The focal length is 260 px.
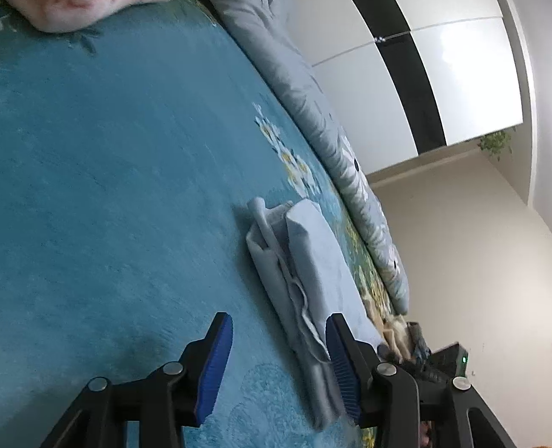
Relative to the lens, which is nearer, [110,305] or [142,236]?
[110,305]

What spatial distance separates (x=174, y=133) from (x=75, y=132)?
9.5 centimetres

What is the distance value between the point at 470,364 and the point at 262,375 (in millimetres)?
2345

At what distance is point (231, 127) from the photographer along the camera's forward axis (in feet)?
1.003

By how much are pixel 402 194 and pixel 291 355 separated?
356.1 centimetres

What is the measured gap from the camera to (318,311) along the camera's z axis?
0.733ft

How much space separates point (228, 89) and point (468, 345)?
2465 millimetres

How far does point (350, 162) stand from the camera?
730mm

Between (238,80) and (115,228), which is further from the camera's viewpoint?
(238,80)

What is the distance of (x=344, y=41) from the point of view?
4.618 feet

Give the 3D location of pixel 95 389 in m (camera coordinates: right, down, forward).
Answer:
(-0.059, 0.052, 0.057)

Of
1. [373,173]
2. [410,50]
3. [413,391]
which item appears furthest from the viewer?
[373,173]

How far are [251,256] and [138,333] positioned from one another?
13.6 cm

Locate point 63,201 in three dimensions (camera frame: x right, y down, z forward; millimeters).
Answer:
(-104, -14, 97)

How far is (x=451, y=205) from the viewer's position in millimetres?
2697

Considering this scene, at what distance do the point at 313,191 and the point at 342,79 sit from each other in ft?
4.897

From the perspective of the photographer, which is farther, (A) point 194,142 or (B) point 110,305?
(A) point 194,142

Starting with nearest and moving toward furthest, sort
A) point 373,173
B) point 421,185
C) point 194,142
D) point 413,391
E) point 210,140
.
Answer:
1. point 413,391
2. point 194,142
3. point 210,140
4. point 421,185
5. point 373,173

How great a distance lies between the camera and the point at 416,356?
1.906ft

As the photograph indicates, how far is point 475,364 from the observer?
1.475m

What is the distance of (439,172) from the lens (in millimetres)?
3142

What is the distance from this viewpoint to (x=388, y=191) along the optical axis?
3.473m

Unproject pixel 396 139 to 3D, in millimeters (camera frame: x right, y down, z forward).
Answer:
(958, -700, 1874)
